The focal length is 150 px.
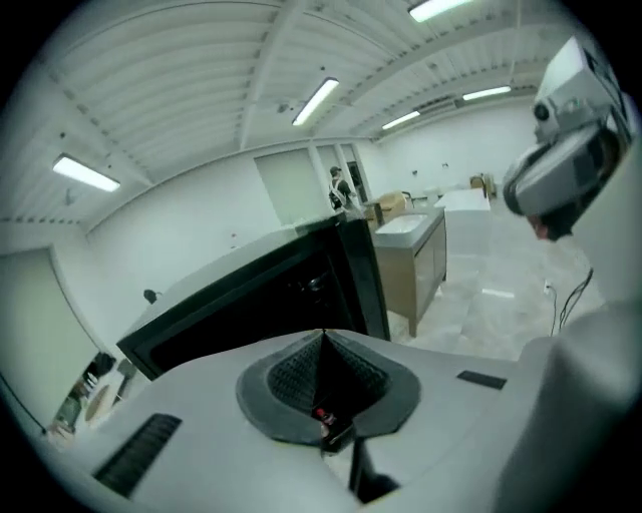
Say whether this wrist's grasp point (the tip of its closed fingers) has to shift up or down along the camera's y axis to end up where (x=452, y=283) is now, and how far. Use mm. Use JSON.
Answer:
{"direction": "down", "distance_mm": 216}

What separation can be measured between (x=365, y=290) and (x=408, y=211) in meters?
1.40

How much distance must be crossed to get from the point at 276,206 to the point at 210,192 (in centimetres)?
146.1

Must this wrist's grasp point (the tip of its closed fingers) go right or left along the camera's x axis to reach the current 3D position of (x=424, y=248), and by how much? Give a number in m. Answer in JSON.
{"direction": "right", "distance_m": 0.619}

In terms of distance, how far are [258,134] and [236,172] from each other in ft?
3.10

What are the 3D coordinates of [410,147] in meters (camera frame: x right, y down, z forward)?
(3.005, -3.705, 4.067)

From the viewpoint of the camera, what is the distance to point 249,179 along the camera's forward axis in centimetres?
293.9

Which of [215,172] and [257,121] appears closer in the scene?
[257,121]

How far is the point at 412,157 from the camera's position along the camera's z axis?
4.21 m

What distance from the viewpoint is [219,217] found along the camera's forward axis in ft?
8.77

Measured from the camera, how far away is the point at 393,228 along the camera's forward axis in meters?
1.04

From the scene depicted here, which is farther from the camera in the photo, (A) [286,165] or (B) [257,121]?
(A) [286,165]

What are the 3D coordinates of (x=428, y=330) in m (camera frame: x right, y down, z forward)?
(0.818, 0.570, 0.956)

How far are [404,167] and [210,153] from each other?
19.079ft

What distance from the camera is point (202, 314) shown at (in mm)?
170

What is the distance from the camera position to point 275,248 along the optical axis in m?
0.22

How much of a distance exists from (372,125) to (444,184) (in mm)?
2945

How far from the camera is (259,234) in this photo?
124.20 inches

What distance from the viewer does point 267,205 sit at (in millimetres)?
3216

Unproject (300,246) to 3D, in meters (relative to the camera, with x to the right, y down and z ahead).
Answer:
(-0.035, -0.015, 0.237)

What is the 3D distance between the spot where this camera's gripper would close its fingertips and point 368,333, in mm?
236

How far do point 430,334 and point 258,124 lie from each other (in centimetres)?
392.1

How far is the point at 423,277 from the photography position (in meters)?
0.87

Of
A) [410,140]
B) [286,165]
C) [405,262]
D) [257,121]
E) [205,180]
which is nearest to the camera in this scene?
[405,262]

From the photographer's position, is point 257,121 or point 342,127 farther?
point 342,127

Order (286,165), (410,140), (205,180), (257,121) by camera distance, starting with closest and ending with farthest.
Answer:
1. (257,121)
2. (205,180)
3. (286,165)
4. (410,140)

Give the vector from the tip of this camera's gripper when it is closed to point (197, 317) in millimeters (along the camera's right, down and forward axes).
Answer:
(-181, 31, 56)
